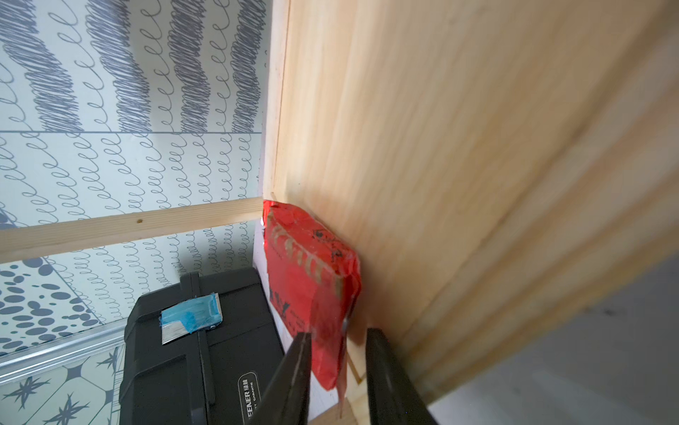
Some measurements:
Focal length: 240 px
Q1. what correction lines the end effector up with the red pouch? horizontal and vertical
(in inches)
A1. 0.4 inches to the left and 1.0 inches up to line up with the red pouch.

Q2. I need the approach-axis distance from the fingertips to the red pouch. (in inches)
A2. About 0.5 inches, forward only.

